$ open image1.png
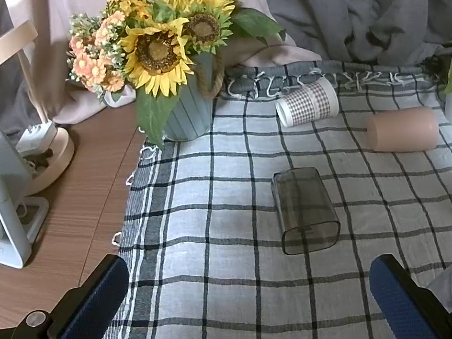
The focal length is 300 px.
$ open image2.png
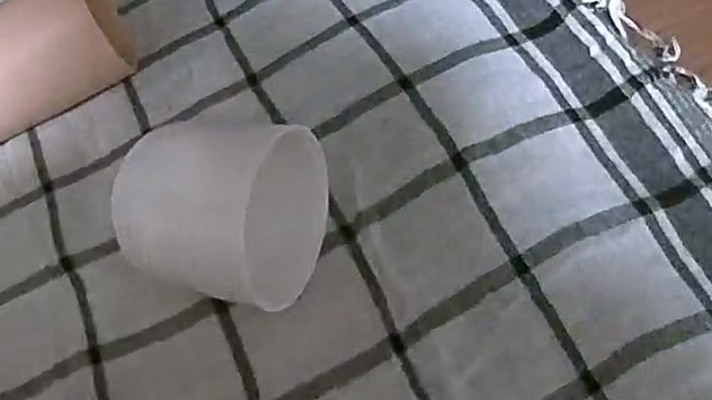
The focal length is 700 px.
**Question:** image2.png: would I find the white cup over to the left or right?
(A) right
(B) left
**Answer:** B

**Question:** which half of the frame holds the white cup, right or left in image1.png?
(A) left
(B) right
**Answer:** B

